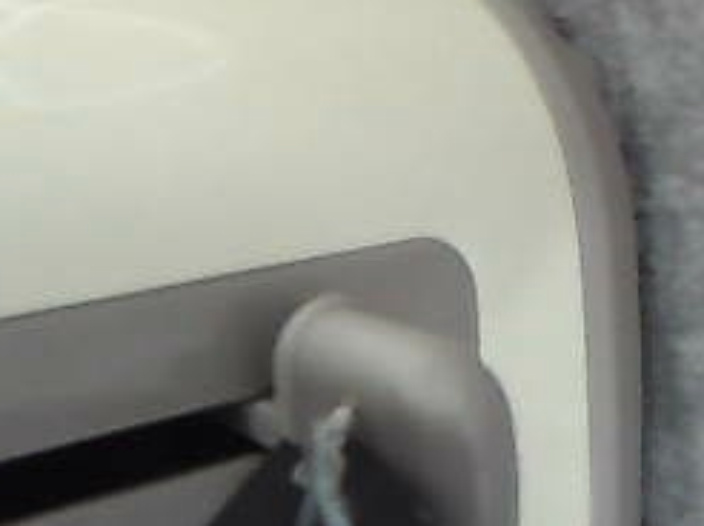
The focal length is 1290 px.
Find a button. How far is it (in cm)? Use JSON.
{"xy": [396, 378], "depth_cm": 13.4}
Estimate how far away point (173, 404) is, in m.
0.142
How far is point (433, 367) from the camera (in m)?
0.132
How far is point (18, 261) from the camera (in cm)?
13.1
